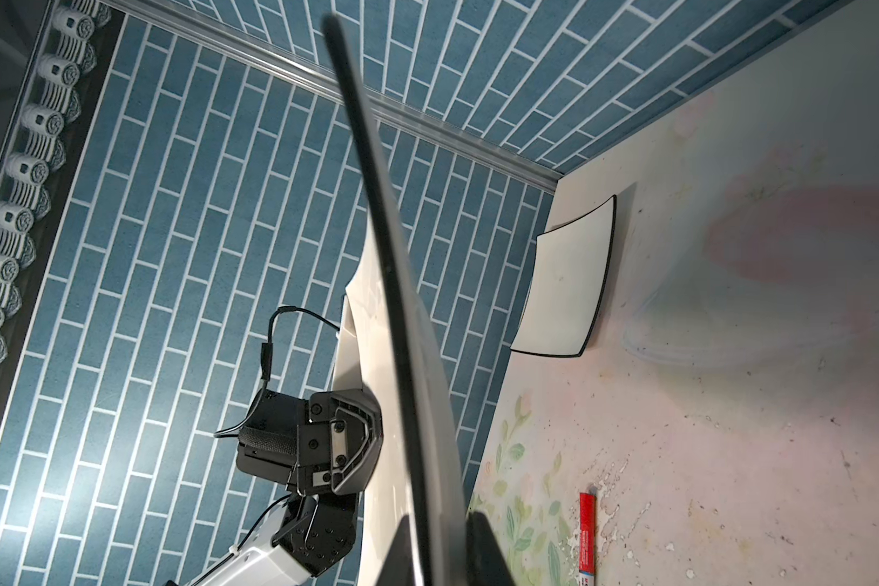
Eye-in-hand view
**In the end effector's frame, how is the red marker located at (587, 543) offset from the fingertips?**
Right: 166 millimetres, then down: 295 millimetres, then forward: 194 millimetres.

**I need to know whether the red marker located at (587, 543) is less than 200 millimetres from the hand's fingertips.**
No.

